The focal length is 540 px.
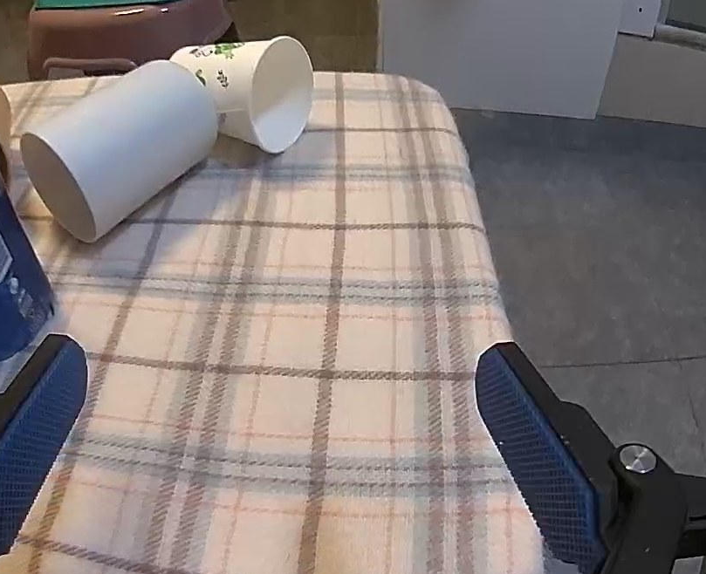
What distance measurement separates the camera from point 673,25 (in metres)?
1.13

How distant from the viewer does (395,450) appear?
0.684 feet

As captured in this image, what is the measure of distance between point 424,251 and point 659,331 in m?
0.82

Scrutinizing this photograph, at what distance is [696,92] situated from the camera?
1.25 meters

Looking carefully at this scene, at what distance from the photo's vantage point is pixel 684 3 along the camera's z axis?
107.7cm

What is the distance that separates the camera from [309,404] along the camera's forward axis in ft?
0.72

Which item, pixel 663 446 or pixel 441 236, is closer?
pixel 441 236

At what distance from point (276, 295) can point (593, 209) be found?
3.359ft

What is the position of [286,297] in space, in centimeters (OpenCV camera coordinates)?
(-3.1, 0.5, 25.6)

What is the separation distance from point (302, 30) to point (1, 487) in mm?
1822

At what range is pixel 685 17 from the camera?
110.6cm

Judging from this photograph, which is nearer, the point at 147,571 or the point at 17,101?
the point at 147,571

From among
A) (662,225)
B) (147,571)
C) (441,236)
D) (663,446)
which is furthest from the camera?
(662,225)

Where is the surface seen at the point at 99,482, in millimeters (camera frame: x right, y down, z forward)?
(-97, 83, 189)

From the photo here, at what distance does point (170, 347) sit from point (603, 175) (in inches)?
46.77

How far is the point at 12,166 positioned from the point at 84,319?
16.2cm

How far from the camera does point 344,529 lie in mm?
187

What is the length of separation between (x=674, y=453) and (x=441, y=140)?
71.3 centimetres

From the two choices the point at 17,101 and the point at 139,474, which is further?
the point at 17,101

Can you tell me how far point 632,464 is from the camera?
0.253ft

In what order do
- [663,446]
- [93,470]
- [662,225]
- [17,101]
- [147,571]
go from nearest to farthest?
[147,571], [93,470], [17,101], [663,446], [662,225]

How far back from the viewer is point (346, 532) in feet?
0.61

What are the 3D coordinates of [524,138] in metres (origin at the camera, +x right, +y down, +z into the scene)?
(0.433, -0.353, 1.255)
